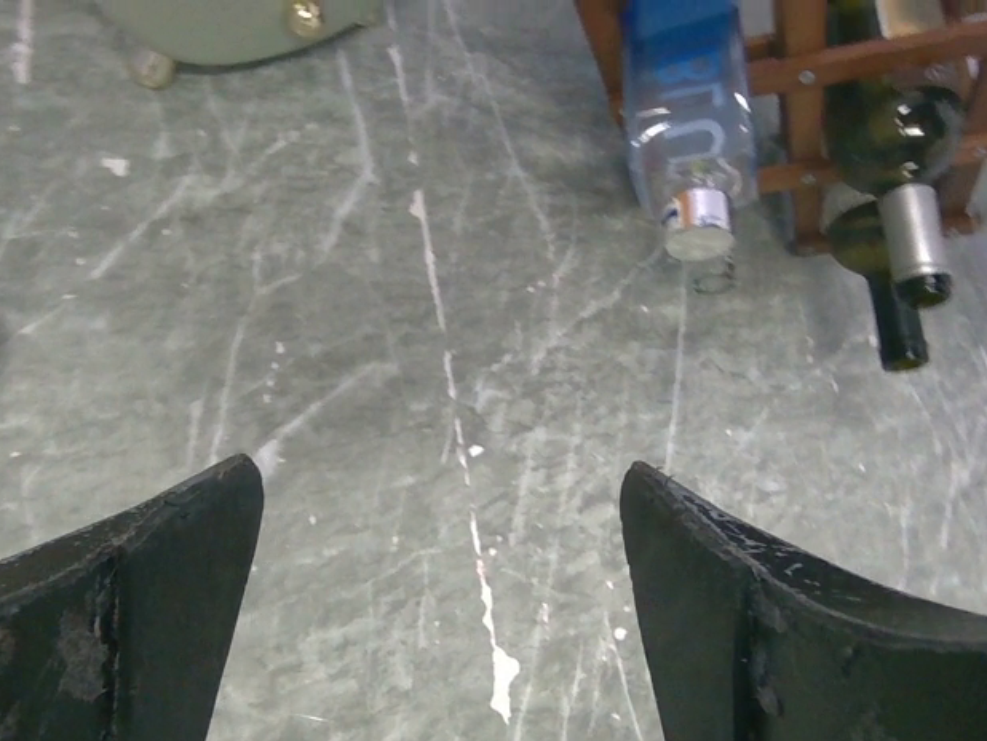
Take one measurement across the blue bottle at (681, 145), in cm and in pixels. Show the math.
Actual span ≈ 5.9 cm
Endpoints: (629, 151), (754, 137)
Apparent span = √((754 − 629)² + (151 − 137)²) = 126 px
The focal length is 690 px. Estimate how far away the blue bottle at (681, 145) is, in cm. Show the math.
Distance = focal length × actual span / apparent span = 690 × 5.9 / 126 = 32.3 cm
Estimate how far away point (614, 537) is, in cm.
43.6
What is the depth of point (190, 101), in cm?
41.1
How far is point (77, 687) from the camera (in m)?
0.08
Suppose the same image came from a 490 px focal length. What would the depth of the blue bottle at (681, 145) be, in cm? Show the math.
Distance = focal length × actual span / apparent span = 490 × 5.9 / 126 = 22.9 cm
